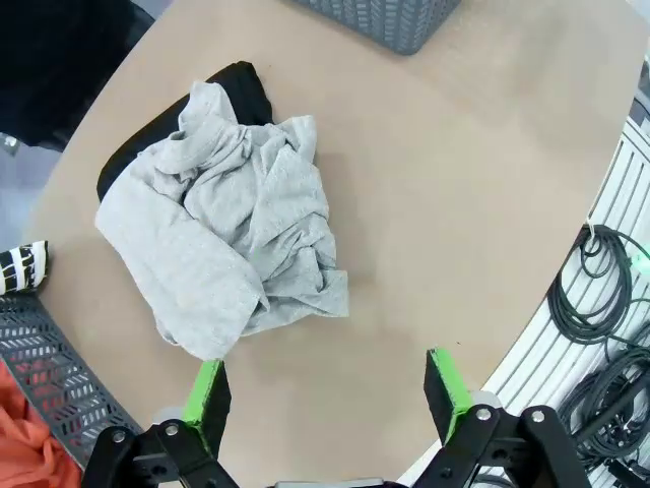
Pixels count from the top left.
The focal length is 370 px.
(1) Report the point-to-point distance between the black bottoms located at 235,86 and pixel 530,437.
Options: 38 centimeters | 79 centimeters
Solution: 38 centimeters
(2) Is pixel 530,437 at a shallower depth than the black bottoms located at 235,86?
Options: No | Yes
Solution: Yes
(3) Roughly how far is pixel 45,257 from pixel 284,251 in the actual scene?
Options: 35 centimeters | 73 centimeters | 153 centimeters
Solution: 35 centimeters
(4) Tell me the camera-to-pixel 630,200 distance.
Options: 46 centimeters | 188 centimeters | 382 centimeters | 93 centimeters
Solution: 46 centimeters
